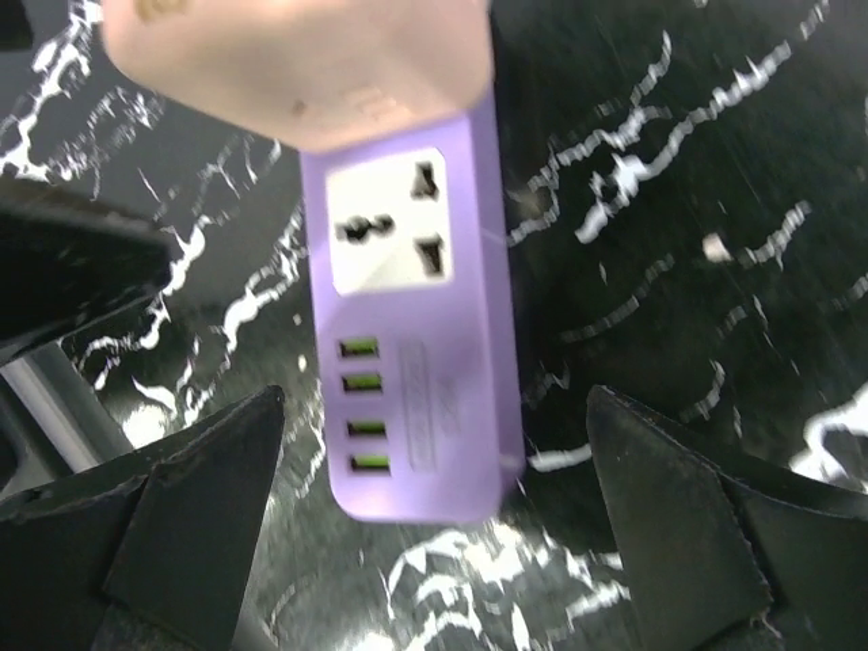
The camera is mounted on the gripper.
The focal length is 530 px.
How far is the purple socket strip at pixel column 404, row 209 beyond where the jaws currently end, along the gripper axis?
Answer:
1.2 inches
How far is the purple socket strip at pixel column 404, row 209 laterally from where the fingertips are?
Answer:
Left 0.3 inches
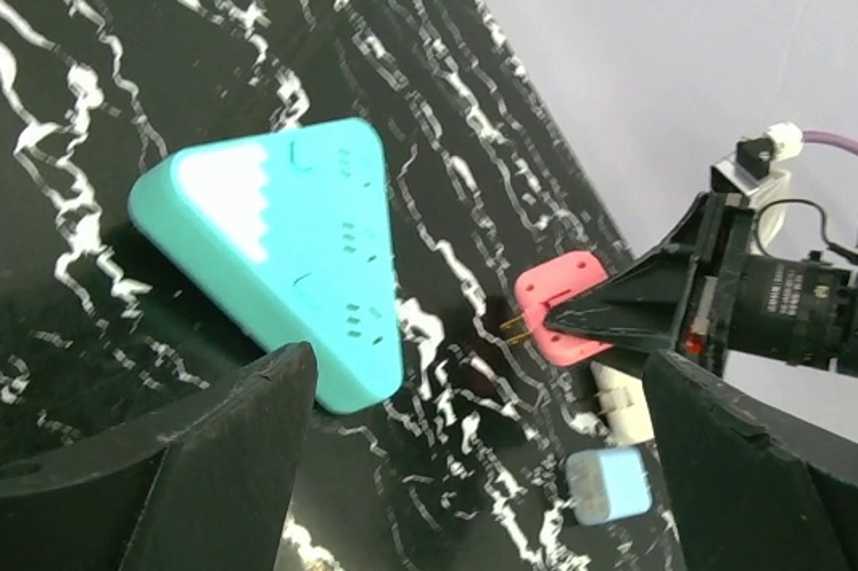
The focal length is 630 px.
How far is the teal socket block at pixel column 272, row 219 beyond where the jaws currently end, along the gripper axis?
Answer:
4.2 inches
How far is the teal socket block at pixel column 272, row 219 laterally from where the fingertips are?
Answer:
Left 3.5 inches
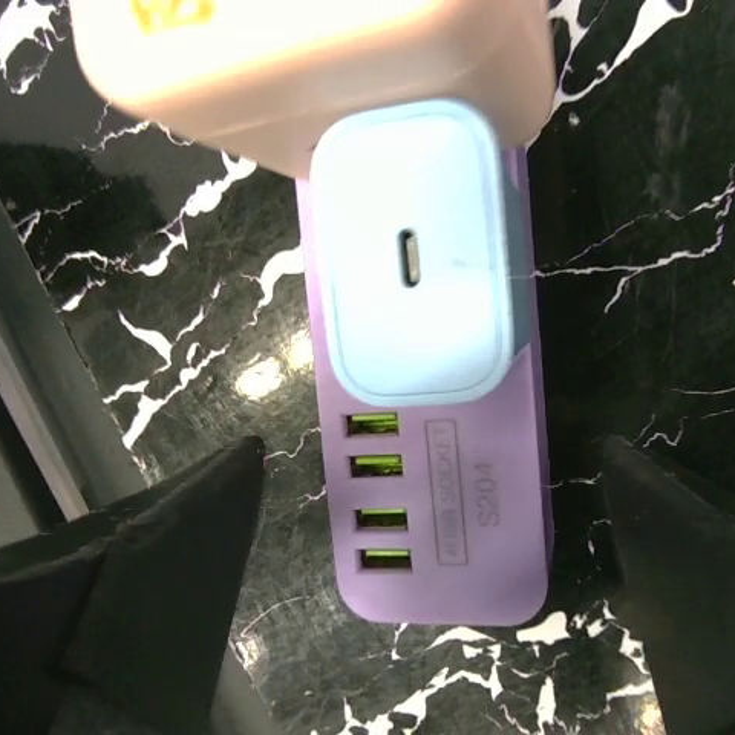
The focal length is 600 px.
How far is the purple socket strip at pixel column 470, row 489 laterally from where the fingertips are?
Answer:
Right 0.3 inches
